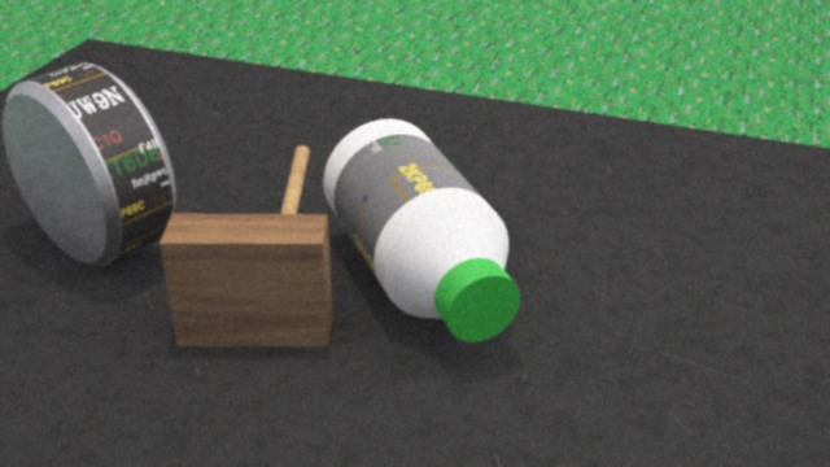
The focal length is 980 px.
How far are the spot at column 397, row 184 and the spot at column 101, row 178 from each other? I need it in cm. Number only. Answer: 12
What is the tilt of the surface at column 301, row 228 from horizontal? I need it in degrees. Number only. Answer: 0
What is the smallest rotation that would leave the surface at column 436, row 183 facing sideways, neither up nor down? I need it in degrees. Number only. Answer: 86
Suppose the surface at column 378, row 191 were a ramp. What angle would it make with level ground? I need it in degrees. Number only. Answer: 42
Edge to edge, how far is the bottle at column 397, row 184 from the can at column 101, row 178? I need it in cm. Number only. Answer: 7
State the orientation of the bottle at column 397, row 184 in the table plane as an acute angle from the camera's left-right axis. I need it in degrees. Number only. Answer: 68
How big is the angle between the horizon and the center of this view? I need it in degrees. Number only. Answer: 33
